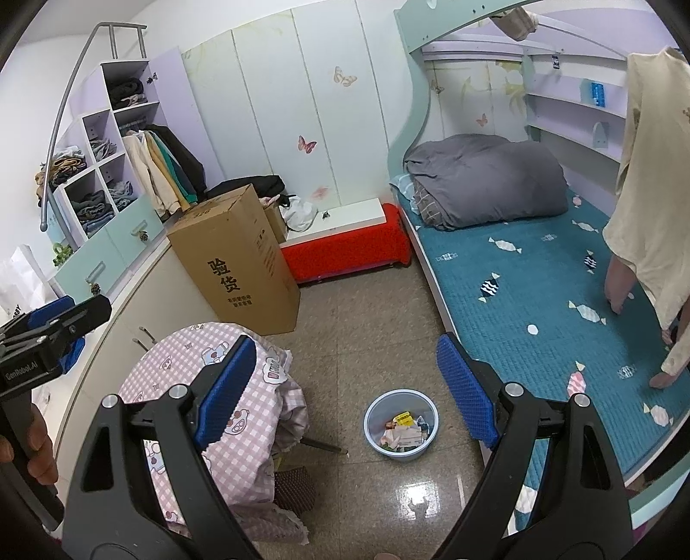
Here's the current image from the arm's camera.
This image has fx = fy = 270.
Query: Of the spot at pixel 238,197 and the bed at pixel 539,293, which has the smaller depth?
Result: the bed at pixel 539,293
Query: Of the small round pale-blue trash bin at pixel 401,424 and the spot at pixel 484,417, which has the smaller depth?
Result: the spot at pixel 484,417
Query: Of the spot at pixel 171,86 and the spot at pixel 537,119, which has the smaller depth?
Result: the spot at pixel 171,86
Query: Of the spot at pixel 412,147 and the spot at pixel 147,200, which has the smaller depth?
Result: the spot at pixel 147,200
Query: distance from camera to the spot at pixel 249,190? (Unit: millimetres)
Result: 1291 mm
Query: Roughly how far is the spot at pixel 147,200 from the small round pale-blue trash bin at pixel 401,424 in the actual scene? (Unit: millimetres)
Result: 1631 mm
